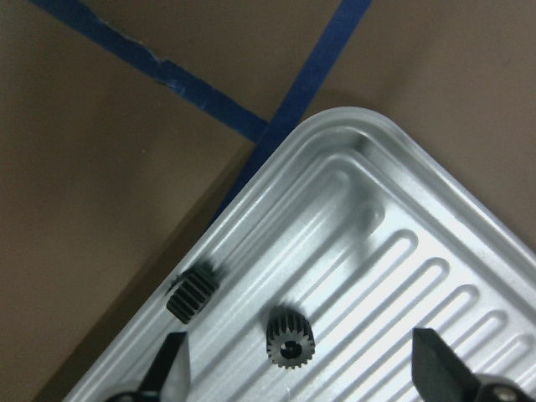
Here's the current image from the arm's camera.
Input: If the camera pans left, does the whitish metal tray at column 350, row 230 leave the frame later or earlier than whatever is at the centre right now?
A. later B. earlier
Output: B
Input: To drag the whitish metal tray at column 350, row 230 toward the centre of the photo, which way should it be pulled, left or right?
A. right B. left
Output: B
